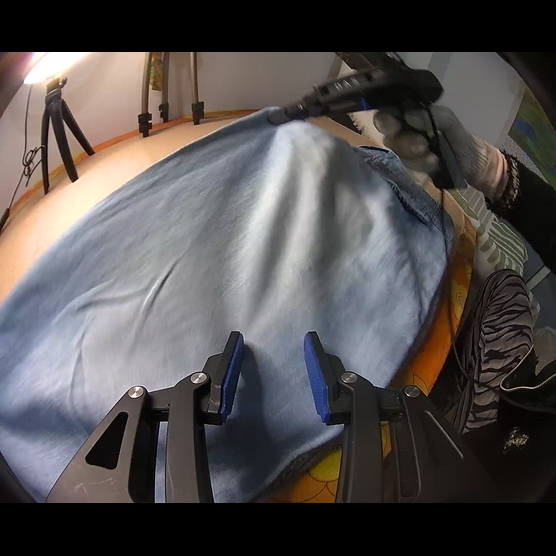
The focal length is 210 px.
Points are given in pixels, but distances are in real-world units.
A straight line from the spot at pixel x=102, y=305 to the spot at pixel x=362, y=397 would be 16.4 centimetres long.
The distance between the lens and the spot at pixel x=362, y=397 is 6.6 centimetres.
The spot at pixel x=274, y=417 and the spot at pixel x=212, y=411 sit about 5.3 centimetres from each other.
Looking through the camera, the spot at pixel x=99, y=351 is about 10.1 centimetres away.
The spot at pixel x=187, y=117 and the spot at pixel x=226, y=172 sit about 37.1 centimetres from each other.
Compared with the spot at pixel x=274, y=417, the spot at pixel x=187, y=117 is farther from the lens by 25.2 centimetres.
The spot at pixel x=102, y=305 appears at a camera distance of 11.6 centimetres.
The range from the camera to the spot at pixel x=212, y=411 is 6.3 centimetres.
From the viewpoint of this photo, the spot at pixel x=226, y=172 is 17.4 centimetres away.
